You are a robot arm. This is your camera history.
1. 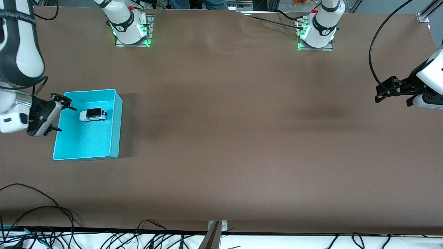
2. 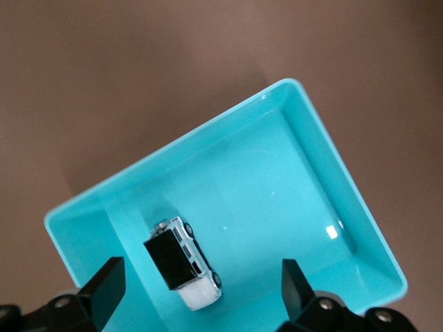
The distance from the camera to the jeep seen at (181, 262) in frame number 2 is 31cm.
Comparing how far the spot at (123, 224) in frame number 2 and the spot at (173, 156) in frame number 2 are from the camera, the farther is the spot at (123, 224) in frame number 2.
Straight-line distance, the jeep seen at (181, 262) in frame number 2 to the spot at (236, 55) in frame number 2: 25cm.
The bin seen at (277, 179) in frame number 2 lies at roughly 33cm from the camera.
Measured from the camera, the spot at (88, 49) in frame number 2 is 35cm away.
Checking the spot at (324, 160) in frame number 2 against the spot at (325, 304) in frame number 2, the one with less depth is the spot at (325, 304) in frame number 2.
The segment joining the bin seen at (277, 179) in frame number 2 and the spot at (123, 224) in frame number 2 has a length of 22cm.
